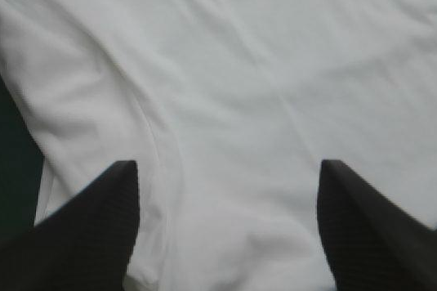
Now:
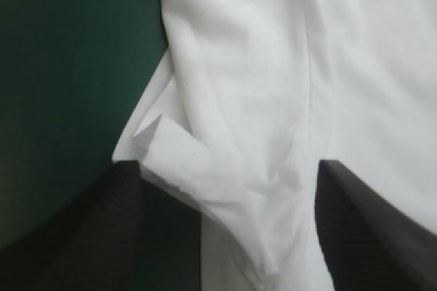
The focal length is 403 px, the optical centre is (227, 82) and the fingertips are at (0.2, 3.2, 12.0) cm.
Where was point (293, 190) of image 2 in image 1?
[159, 219]
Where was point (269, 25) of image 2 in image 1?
[110, 110]
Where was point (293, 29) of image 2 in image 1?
[129, 105]
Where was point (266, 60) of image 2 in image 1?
[116, 135]
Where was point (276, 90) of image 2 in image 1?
[131, 153]
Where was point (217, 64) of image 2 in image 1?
[81, 154]
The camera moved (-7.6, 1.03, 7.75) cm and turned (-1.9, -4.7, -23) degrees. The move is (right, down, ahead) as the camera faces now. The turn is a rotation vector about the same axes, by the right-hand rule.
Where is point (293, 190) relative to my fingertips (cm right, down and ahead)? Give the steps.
Same point in image 1: (159, 219)
Lens distortion: small
Without the rotation = (159, 219) rotated by (1.9, 4.7, 23) degrees = (148, 173)
Disparity in x = 148 - 293 = -145 px
Pixels from centre = 148 - 227 = -79 px
Depth = (focal length × move right - pixels from centre × move ahead) / disparity = (403 × (-7.6) - (-79) × 7.75) / (-145) = (-3062.8 - (-612.25)) / (-145) = -2450.55 / (-145) = 16.9 cm
Right of the camera = (x - centre x) × depth / focal length = (293 - 227) × 16.9 / 403 = 2.8 cm
Down from the camera = (y - centre y) × depth / focal length = (190 - 82) × 16.9 / 403 = 4.5 cm
From the fingertips = (right, down, depth) - fingertips = (2.8, 4.5, 16.9) - (0.2, 3.2, 12.0) = (2.6, 1.3, 4.9) cm
Between the fingers? no
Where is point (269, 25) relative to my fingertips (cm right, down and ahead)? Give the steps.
Same point in image 1: (110, 110)
Lens distortion: small
Without the rotation = (110, 110) rotated by (1.9, 4.7, 23) degrees = (145, 56)
Disparity in x = 145 - 269 = -124 px
Pixels from centre = 145 - 227 = -82 px
Depth = (focal length × move right - pixels from centre × move ahead) / disparity = (403 × (-7.6) - (-82) × 7.75) / (-124) = (-3062.8 - (-635.5)) / (-124) = -2427.3 / (-124) = 19.6 cm
Right of the camera = (x - centre x) × depth / focal length = (269 - 227) × 19.6 / 403 = 2.0 cm
Down from the camera = (y - centre y) × depth / focal length = (25 - 82) × 19.6 / 403 = -2.8 cm
From the fingertips = (right, down, depth) - fingertips = (2.0, -2.8, 19.6) - (0.2, 3.2, 12.0) = (1.8, -6.0, 7.6) cm
Between the fingers? no
